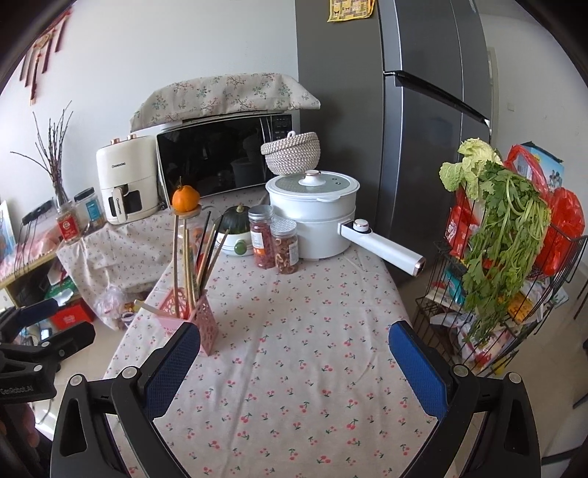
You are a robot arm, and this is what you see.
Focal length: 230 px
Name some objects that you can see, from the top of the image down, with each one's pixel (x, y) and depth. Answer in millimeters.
- white woven basket: [294, 153], 550 mm
- green leafy vegetable: [476, 153], 255 mm
- black microwave oven: [211, 155], 625 mm
- white air fryer: [127, 169], 549 mm
- small orange pumpkin: [185, 199], 540 mm
- white electric pot: [322, 204], 476 mm
- glass jar: [260, 217], 486 mm
- dark green pumpkin: [235, 220], 581 mm
- red plastic bag: [458, 230], 379 mm
- glass jar: [283, 231], 477 mm
- pink plastic basket: [202, 316], 345 mm

